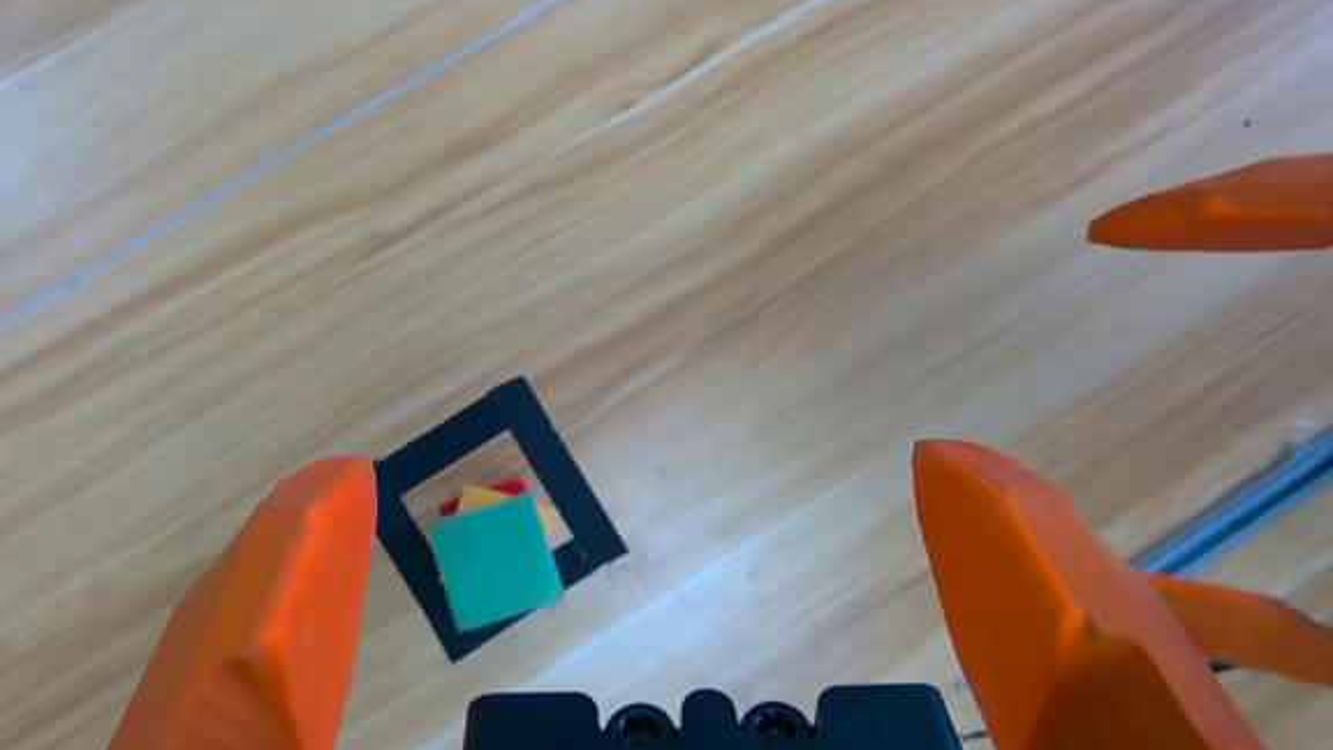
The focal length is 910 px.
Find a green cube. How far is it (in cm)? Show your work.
Position in the image: (494, 568)
Endpoints: (481, 509), (512, 618)
Apparent size = √((512 − 481)² + (618 − 509)²) = 113 px
Physical size ≈ 4.1 cm
Depth = focal length × physical size ÷ apparent size = 910 × 4.1 ÷ 113 = 33.0 cm
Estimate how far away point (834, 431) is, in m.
0.459
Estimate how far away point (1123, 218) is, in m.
0.230
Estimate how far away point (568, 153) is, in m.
0.456
